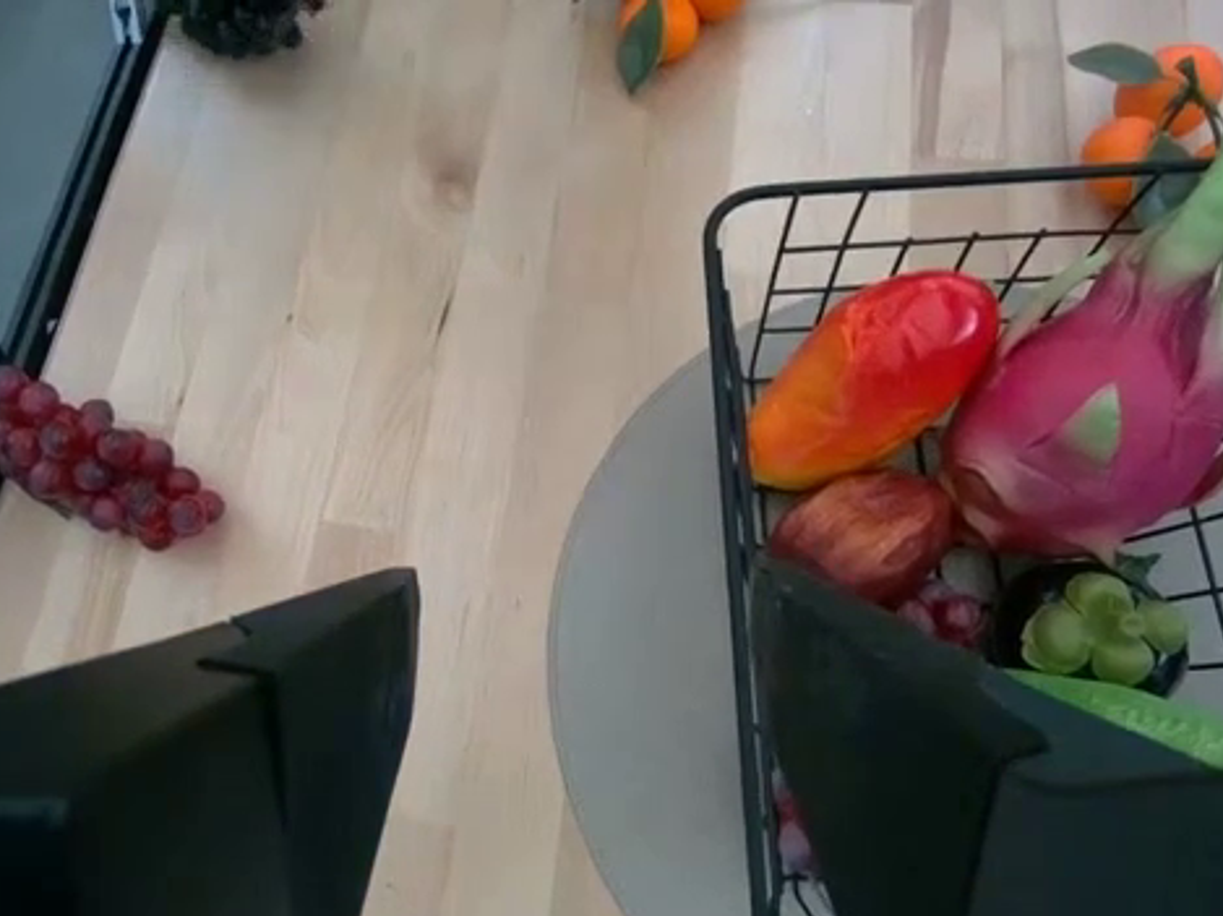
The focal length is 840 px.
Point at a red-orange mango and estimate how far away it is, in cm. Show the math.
Pixel: (877, 366)
Edges: (765, 486), (973, 278)
Apparent span = sqrt((973 - 765)^2 + (486 - 278)^2) = 294 px
Real span: about 11.4 cm
Distance = focal length * real span / apparent span = 840 * 11.4 / 294 = 32.6 cm
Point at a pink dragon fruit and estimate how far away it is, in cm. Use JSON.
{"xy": [1099, 390], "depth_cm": 29.3}
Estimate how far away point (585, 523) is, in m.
0.417
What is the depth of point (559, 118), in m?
0.504
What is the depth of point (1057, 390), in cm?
30.2
